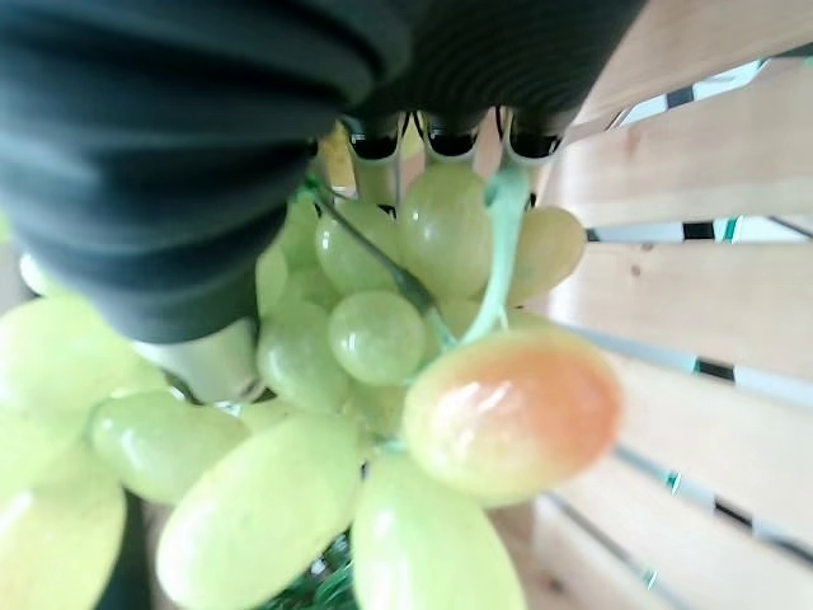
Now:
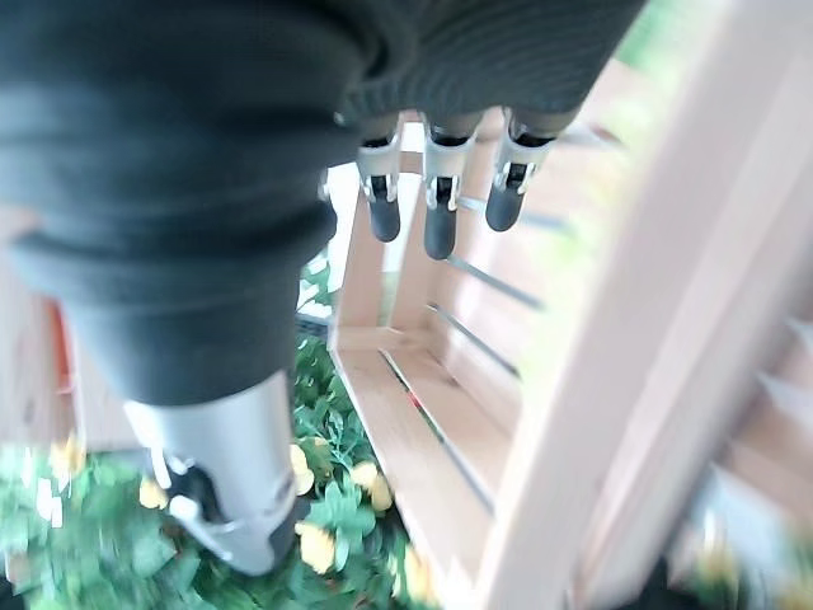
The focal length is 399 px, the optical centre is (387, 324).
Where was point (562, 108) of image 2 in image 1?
on the gripper
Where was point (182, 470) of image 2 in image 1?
moved
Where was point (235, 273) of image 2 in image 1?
on the gripper
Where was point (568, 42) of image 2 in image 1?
on the gripper
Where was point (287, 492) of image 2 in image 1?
moved
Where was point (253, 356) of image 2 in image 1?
on the gripper
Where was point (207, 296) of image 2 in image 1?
on the gripper
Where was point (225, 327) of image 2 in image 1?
on the gripper
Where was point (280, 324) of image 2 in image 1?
on the gripper
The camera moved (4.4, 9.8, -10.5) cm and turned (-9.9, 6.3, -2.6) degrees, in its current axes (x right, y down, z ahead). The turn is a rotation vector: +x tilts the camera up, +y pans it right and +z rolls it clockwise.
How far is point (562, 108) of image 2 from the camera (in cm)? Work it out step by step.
In image 1: it moves with the camera, so can't triangulate
Estimated depth ≈ 7.1 cm
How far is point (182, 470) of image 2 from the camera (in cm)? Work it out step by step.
In image 1: it moved, so can't triangulate
Estimated depth ≈ 8.8 cm
